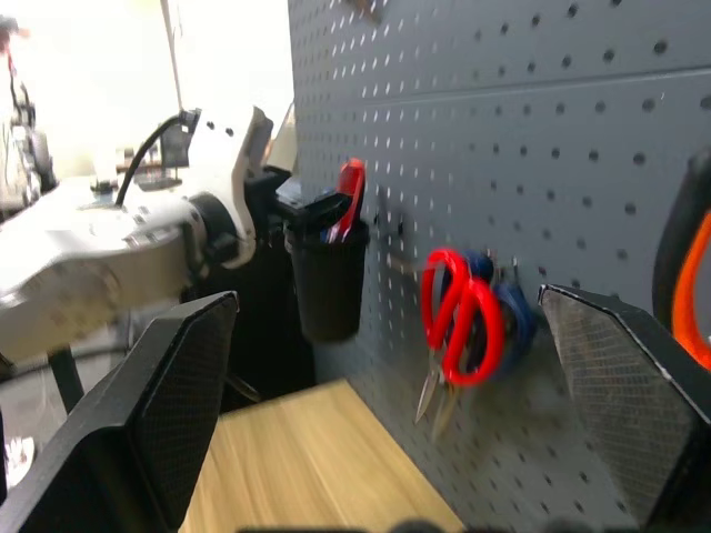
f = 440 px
[INFO] point (417, 111) depth: 14 inches
[INFO] distance from point (696, 66) to point (423, 242): 9 inches
[INFO] true distance point (461, 84) to point (546, 94): 3 inches
[INFO] point (696, 66) range from camera: 7 inches
[INFO] far object point (112, 500) vs point (307, 409): point (307, 409)
